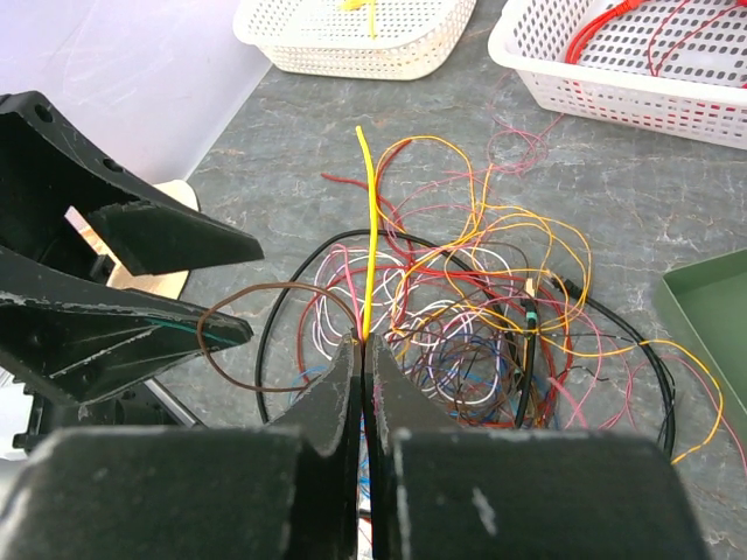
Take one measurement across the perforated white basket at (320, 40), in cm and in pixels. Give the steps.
Actual span ≈ 31.0 cm
Edges: (241, 40), (458, 40)
Span in pixels = 458 - 241 = 217 px
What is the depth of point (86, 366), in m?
0.180
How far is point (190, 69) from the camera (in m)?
0.724
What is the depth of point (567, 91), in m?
0.447
